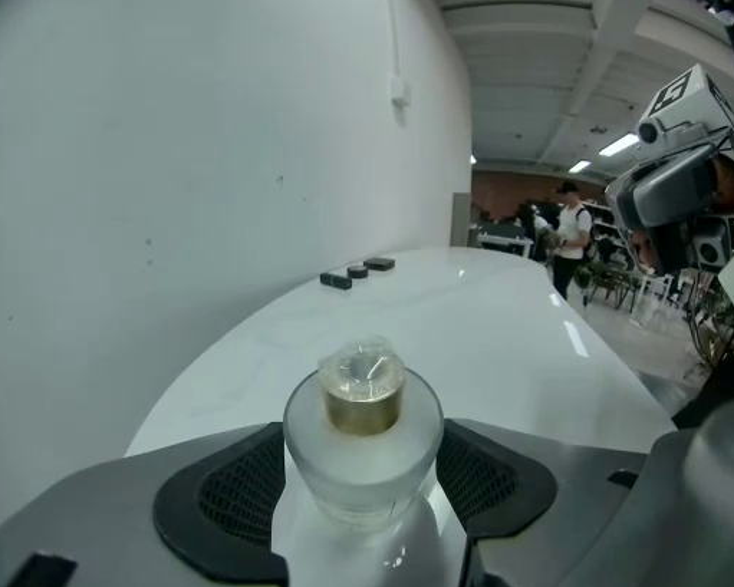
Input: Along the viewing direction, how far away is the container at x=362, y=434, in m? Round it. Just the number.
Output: 0.06
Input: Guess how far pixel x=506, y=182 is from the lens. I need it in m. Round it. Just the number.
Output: 4.96
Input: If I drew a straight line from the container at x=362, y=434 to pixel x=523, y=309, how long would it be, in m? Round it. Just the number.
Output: 0.40
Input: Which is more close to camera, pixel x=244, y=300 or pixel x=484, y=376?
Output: pixel x=484, y=376
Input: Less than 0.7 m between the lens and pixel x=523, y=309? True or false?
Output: true
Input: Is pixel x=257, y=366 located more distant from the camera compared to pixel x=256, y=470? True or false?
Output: true
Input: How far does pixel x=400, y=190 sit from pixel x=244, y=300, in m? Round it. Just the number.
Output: 0.69
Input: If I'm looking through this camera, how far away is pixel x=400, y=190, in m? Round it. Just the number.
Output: 0.79
